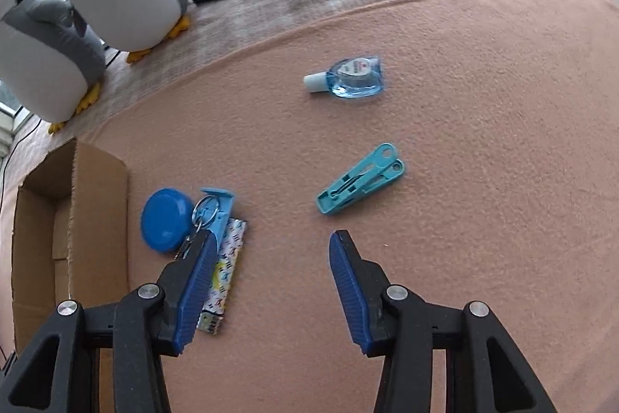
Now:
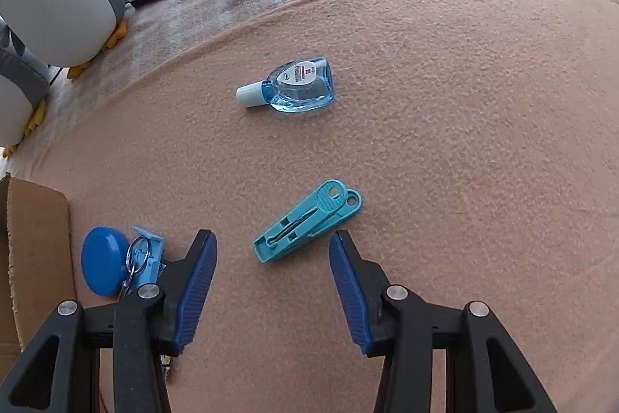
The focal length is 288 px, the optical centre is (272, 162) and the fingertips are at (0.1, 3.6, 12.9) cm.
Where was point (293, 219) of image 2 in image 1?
[352, 175]
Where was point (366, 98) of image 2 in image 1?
[407, 90]
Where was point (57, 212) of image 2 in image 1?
[117, 177]
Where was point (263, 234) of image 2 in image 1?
[325, 190]
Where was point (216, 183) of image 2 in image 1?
[283, 152]
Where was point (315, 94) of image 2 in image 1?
[368, 84]
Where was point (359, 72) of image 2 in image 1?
[402, 70]
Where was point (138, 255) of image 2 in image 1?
[204, 212]
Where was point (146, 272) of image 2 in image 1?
[215, 224]
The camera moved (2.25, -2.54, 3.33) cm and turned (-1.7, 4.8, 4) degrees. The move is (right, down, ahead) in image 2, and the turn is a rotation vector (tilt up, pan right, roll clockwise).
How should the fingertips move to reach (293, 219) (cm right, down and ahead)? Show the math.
In image 1: (352, 175)
Lens distortion: small
Without the rotation = (352, 175) rotated by (1.7, -4.8, -4) degrees = (327, 162)
Shift in y = 162 - 219 = -57 px
Pixels from centre = 162 - 162 = 0 px
Depth = (focal length × move down - pixels from centre × move ahead) / shift = (288 × (-2.54) - 0 × 3.33) / (-57) = (-731.52 - 0) / (-57) = -731.52 / (-57) = 12.8 cm
Right of the camera = (x - centre x) × depth / focal length = (293 - 272) × 12.8 / 288 = 0.9 cm
Down from the camera = (y - centre y) × depth / focal length = (219 - 162) × 12.8 / 288 = 2.5 cm
Offset = (right, down, depth) - fingertips = (0.9, 2.5, 12.8) - (0.1, 3.6, 12.9) = (0.8, -1.1, -0.1) cm
Between the fingers? maybe
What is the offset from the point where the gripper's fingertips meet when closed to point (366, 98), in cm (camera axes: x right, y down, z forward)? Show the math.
In image 1: (407, 90)
Lens distortion: too large to triangulate
Depth ≈ 15.0 cm
Right of the camera ≈ 5.2 cm
Down from the camera ≈ -3.6 cm
Offset = (right, down, depth) - fingertips = (5.2, -3.6, 15.0) - (0.1, 3.6, 12.9) = (5.1, -7.2, 2.1) cm
Between the fingers? no
